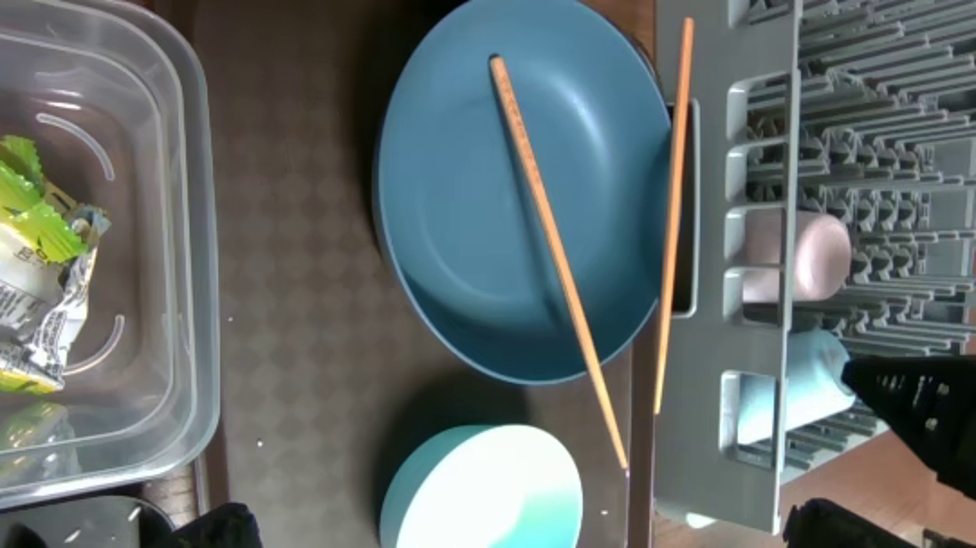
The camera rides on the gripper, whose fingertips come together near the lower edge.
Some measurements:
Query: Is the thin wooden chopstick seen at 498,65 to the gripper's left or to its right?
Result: Left.
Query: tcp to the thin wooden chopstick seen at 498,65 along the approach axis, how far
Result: 27.6 centimetres.
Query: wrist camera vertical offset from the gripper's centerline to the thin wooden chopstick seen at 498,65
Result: Up: 5.9 centimetres.
